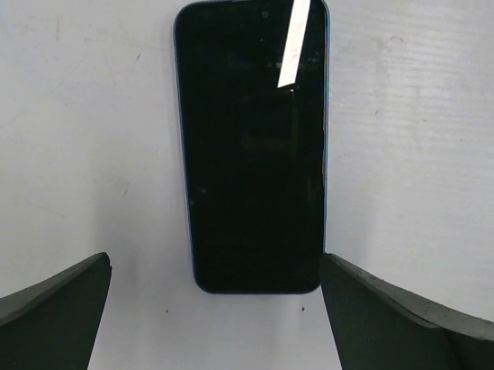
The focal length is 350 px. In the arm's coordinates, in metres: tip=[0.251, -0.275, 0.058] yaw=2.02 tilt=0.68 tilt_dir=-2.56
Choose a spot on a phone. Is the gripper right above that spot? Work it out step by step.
Phone: at (252, 148)
Where the gripper would land: (222, 239)
Gap right in the image ≈ 0.015 m
Gap up in the image ≈ 0.046 m
Image right, in the arm's axes = (cos(yaw), sin(yaw)) = (cos(2.02), sin(2.02)) = (-0.434, 0.901)
Image up, in the arm's axes = (-sin(yaw), cos(yaw)) = (-0.901, -0.434)
Move = gap right × image right + gap up × image up = 0.015 × (-0.434, 0.901) + 0.046 × (-0.901, -0.434) = (-0.048, -0.006) m
Target = tip + move = (0.251, -0.275) + (-0.048, -0.006) = (0.203, -0.281) m
Length of the move = √((-0.048)² + (-0.006)²) = 0.048 m
Lined up (within 0.02 m)? 0.048 ≥ 0.02, so no
